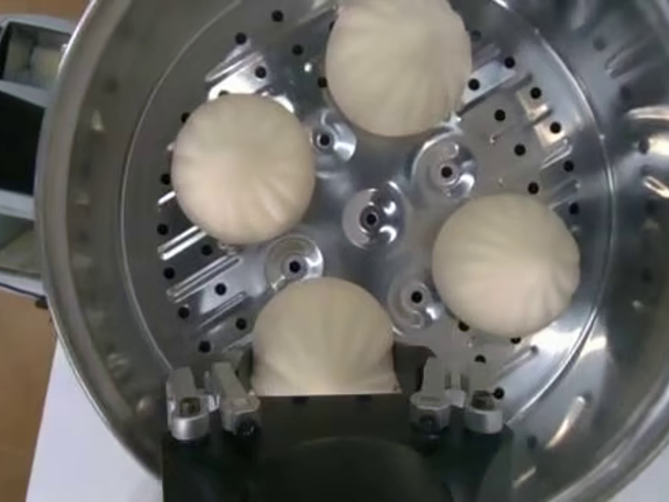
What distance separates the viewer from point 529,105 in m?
0.26

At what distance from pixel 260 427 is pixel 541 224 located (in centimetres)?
16.0

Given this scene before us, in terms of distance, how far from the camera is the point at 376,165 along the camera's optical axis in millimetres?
259

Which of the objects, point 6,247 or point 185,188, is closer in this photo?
point 185,188

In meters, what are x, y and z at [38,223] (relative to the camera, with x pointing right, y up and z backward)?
(-0.122, 0.012, -0.178)

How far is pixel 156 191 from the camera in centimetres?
25.1

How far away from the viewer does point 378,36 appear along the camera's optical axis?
215mm

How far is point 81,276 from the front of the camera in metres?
0.19

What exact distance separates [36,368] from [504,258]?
128.2cm

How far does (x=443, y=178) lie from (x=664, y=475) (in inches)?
15.06

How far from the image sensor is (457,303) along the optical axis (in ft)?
0.76

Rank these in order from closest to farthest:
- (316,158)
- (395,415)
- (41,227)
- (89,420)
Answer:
(395,415) < (41,227) < (316,158) < (89,420)

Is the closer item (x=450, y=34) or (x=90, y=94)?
(x=90, y=94)

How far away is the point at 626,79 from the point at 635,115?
18 millimetres

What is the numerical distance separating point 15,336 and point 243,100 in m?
1.23

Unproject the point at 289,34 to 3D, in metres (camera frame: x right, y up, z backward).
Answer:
(-0.026, 0.123, -0.256)

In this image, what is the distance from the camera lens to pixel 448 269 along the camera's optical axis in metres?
0.23

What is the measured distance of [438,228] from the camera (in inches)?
10.27

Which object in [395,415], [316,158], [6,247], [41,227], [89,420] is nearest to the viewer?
[395,415]

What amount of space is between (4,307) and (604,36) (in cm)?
134.9

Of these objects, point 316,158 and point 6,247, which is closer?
point 316,158

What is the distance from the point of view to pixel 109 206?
23.0 cm

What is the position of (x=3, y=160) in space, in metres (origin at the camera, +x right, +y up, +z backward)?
(-0.570, 0.156, -0.740)
